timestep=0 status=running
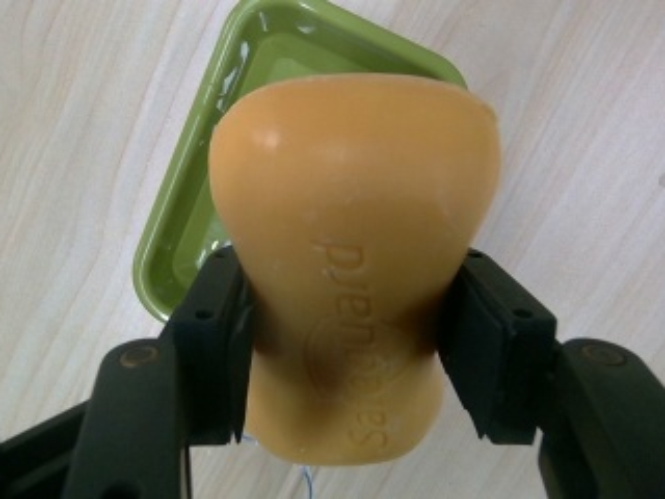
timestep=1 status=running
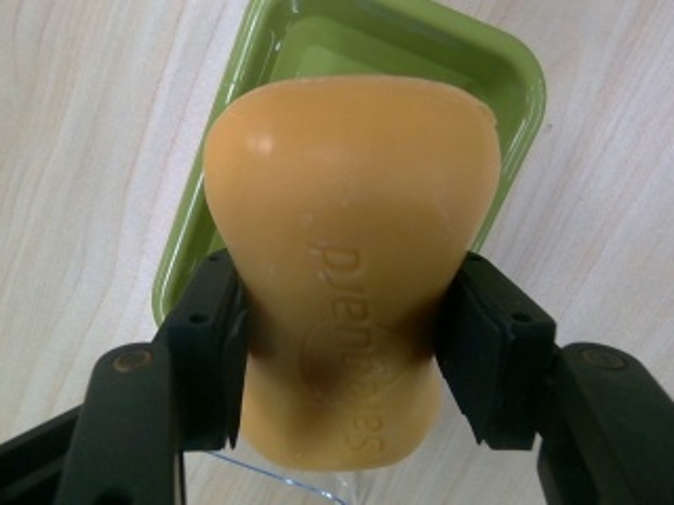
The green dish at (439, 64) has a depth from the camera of fifteen centimetres.
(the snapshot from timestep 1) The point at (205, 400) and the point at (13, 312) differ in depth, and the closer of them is the point at (205, 400).
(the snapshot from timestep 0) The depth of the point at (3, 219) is nineteen centimetres.
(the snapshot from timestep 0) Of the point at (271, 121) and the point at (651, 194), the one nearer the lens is the point at (271, 121).
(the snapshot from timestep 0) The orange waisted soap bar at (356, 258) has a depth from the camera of eight centimetres.
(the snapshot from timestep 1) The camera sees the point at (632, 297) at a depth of nineteen centimetres.
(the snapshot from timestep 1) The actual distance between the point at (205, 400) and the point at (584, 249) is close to sixteen centimetres.
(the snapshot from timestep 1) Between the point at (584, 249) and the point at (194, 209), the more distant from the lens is the point at (584, 249).
